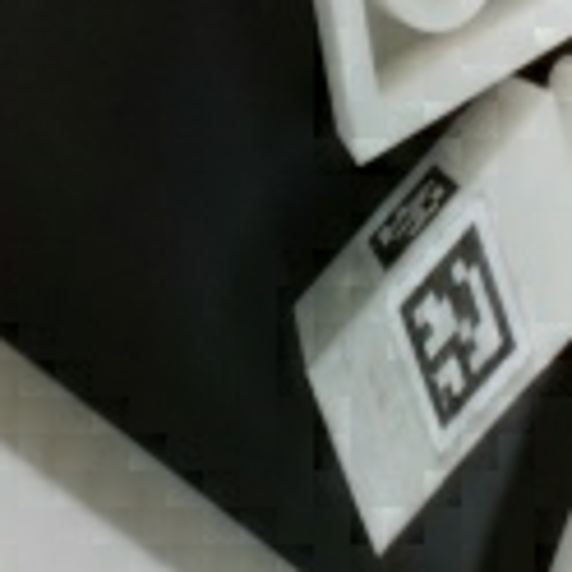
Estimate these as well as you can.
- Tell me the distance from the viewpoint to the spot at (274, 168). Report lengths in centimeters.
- Approximately 17.8 centimeters
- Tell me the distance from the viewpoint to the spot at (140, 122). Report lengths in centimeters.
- Approximately 17.4 centimeters
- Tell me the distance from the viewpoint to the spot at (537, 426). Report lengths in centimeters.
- Approximately 19.4 centimeters
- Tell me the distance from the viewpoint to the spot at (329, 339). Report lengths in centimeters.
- Approximately 15.8 centimeters
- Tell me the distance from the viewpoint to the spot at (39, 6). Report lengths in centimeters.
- Approximately 16.9 centimeters
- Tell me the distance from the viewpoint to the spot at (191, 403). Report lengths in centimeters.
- Approximately 18.5 centimeters
